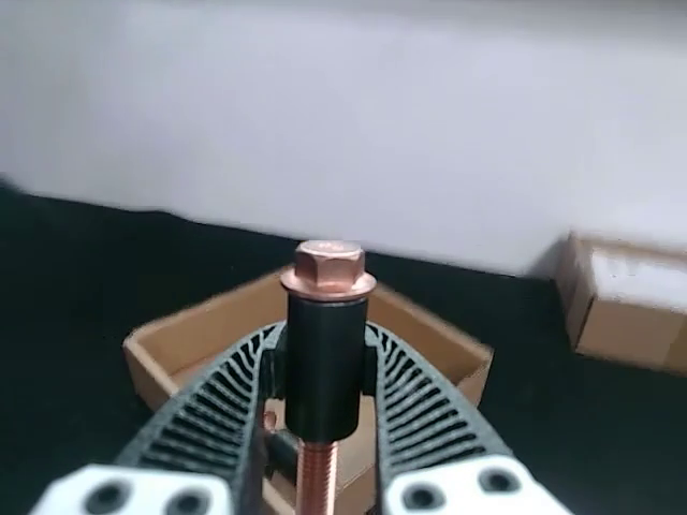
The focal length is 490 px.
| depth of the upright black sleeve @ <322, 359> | 117 millimetres |
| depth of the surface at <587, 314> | 355 millimetres |
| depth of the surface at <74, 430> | 293 millimetres |
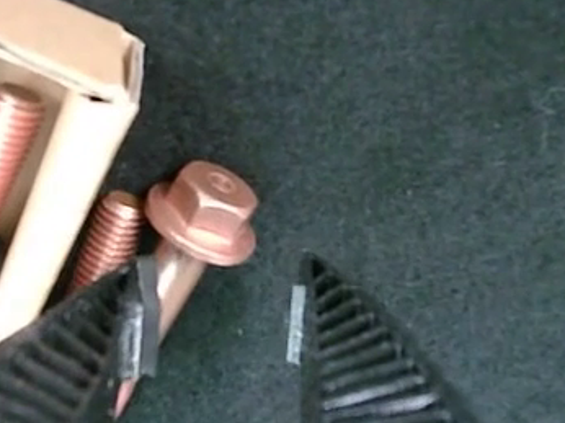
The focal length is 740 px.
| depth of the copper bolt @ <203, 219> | 150 millimetres |
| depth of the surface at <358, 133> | 175 millimetres |
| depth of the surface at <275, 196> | 178 millimetres |
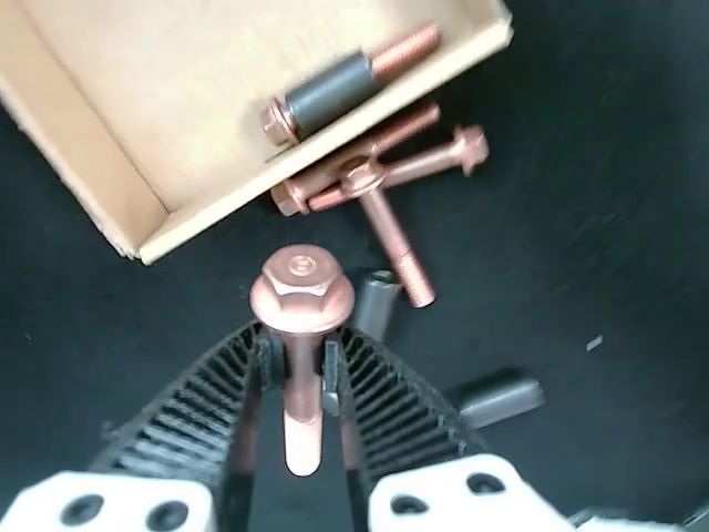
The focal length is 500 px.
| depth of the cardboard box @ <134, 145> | 206 millimetres |
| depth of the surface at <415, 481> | 78 millimetres |
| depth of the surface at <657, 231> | 204 millimetres |
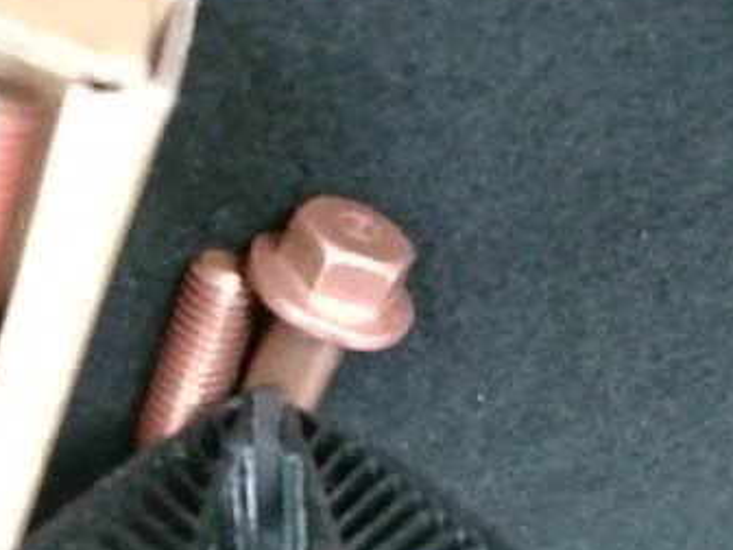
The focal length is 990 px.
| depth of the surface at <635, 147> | 148 millimetres |
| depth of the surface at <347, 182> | 145 millimetres |
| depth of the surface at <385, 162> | 145 millimetres |
